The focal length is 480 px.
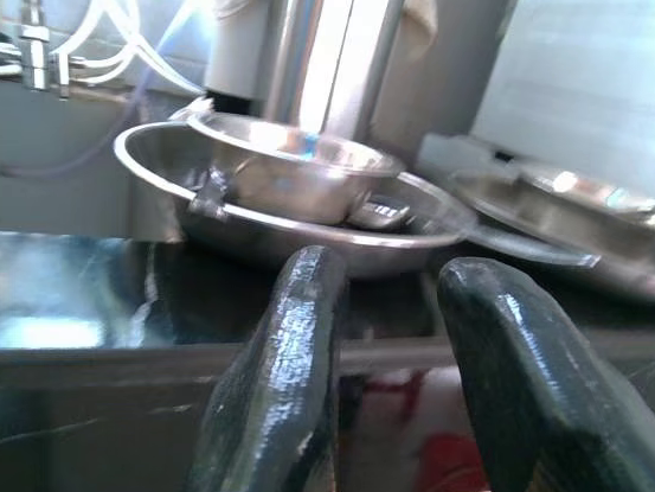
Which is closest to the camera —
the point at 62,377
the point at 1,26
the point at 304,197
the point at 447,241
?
the point at 62,377

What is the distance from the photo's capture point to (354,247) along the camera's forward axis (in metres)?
0.19

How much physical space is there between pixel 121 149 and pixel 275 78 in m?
0.25

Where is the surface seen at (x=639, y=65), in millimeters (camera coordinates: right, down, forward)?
(299, -173, 461)

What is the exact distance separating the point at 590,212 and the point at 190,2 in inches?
19.81

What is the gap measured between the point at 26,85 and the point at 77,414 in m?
0.38

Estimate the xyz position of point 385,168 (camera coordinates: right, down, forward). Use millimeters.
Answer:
(31, -41, 255)

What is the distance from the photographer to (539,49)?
0.57 metres

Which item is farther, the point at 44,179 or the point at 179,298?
the point at 44,179

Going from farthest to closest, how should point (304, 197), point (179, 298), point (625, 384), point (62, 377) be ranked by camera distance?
point (304, 197) > point (179, 298) > point (62, 377) > point (625, 384)

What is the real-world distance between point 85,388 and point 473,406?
0.12 metres

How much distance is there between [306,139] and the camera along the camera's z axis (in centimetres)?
31.1

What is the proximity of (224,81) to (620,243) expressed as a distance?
40.8 cm

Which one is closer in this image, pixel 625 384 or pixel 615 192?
pixel 625 384

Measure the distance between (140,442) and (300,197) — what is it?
136 millimetres

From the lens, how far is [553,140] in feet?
1.76

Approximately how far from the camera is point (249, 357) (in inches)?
2.56

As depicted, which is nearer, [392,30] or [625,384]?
[625,384]

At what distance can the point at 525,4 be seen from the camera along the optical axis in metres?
0.59

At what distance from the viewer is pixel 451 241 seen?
0.21 metres

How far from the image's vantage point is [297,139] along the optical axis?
310 mm

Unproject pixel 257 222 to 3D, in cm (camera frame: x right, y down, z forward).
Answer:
(-2.7, -0.9, 18.7)

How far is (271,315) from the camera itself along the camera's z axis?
2.76 inches
